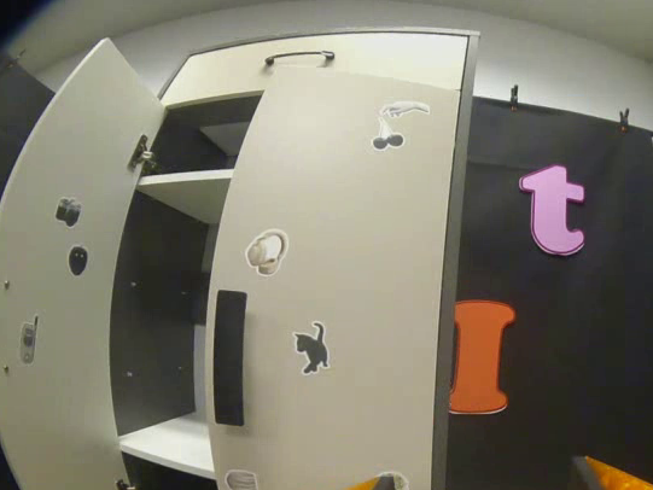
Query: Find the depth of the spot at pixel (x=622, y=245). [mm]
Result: approx. 867mm
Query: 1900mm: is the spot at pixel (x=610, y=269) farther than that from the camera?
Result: no
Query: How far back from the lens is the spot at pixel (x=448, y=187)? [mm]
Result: approx. 440mm
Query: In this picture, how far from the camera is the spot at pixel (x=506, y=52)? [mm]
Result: approx. 1580mm
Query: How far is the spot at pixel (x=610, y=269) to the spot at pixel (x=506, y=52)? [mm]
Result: approx. 1399mm
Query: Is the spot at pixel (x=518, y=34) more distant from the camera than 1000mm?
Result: yes
